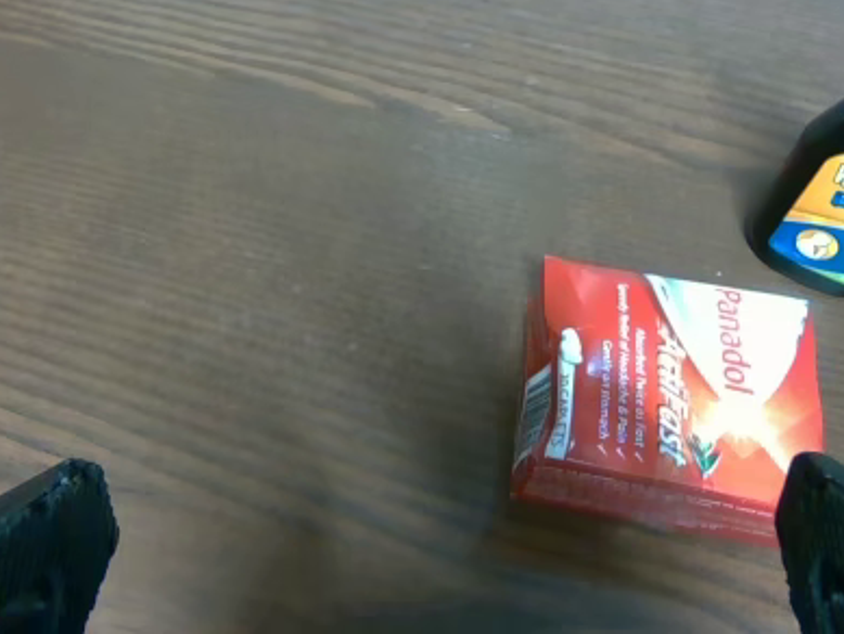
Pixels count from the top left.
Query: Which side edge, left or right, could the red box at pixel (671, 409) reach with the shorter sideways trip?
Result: right
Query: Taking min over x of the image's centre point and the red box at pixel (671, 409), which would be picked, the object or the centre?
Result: the centre
